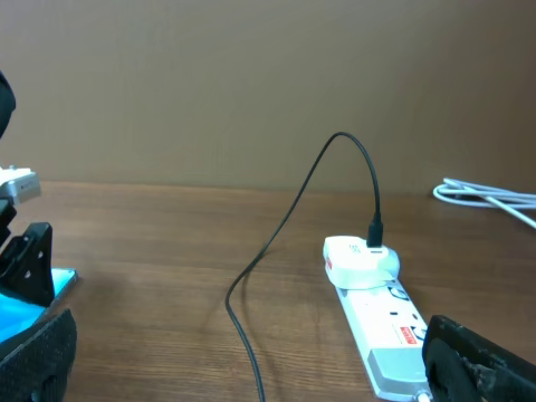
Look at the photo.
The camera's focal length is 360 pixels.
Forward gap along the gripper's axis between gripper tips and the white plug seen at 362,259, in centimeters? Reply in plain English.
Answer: Depth-wise, along the approach, the white plug seen at 362,259 lies in front of the fingers by 22.8 centimeters.
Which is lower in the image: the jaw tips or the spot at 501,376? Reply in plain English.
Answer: In the image, the spot at 501,376 appears lower than the jaw tips.
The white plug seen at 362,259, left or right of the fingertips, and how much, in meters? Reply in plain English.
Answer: The horizontal offset in the image from the tool tip to the white plug seen at 362,259 is 0.109 meters right.
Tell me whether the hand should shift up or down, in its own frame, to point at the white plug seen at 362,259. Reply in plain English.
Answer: In the tool frame, pointing straight at the white plug seen at 362,259 requires the gripper to move down.
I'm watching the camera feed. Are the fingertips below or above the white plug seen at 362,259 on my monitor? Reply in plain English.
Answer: In the picture, the fingertips are below the white plug seen at 362,259.
